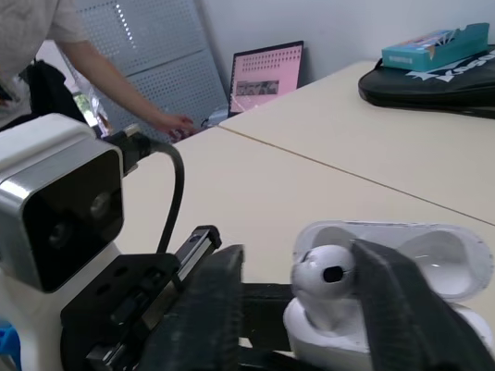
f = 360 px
What's the earbud at pixel (x=324, y=273)'s width?
Just about 0.016 metres.
How far away does the earbud at pixel (x=324, y=273) sit from the point where this was shot?
Its depth is about 0.097 metres.
